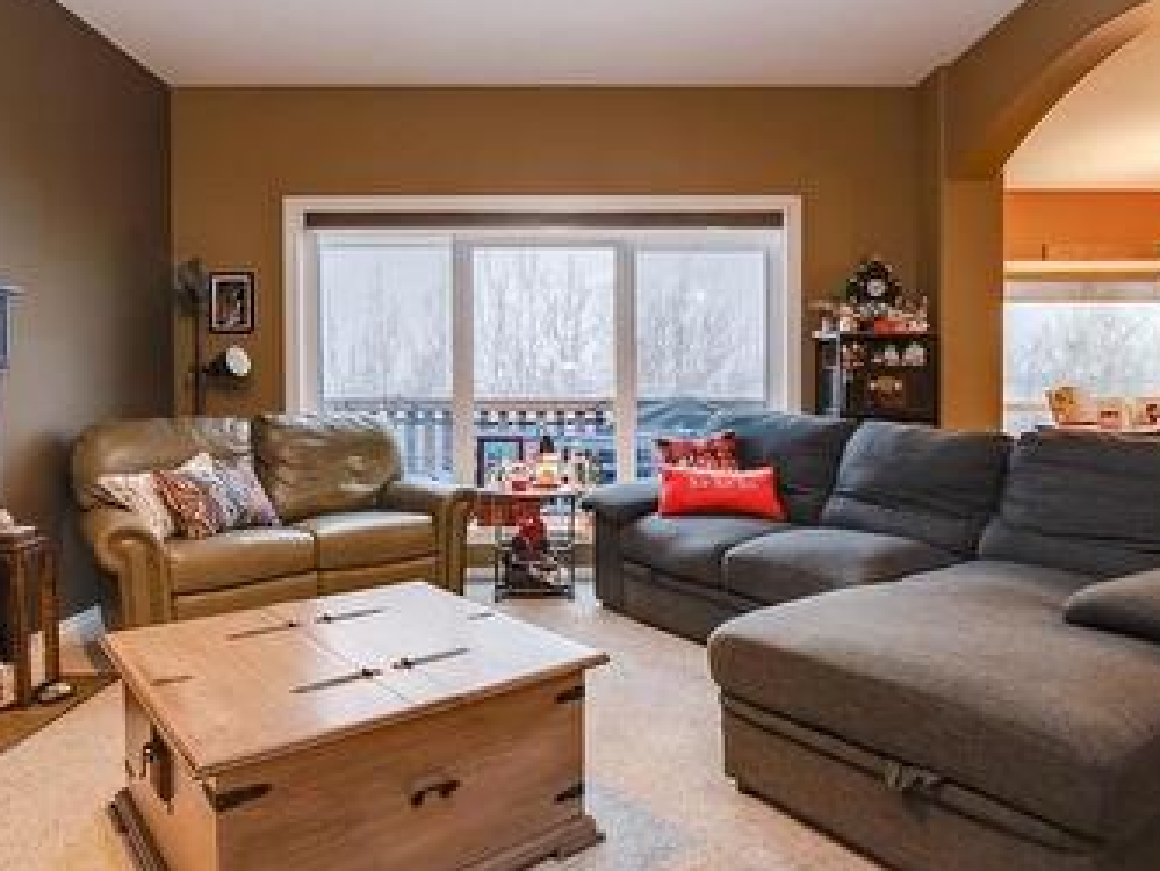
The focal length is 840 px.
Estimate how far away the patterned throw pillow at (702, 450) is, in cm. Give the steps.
Edge pixels: (657, 456), (738, 449)
Actual size ≈ 38.9 cm
Size in pixels = sqrt((738 - 657)^2 + (456 - 449)^2) = 81 px
Distance = focal length * actual size / size in pixels = 840 * 38.9 / 81 = 403.4 cm
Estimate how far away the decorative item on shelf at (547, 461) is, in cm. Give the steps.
Edge pixels: (547, 434), (547, 489)
Actual size ≈ 27.1 cm
Size in pixels = 489 - 434 = 55 px
Distance = focal length * actual size / size in pixels = 840 * 27.1 / 55 = 413.9 cm
